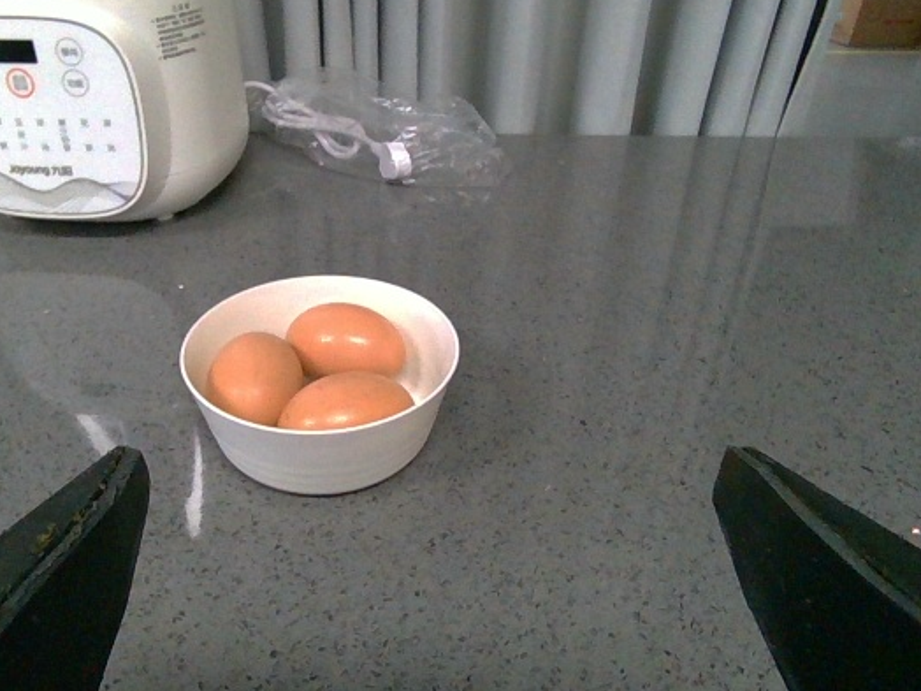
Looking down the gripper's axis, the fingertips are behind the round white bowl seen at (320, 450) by 0.127m.
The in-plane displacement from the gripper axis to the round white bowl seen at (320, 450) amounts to 0.024m left and 0.109m down.
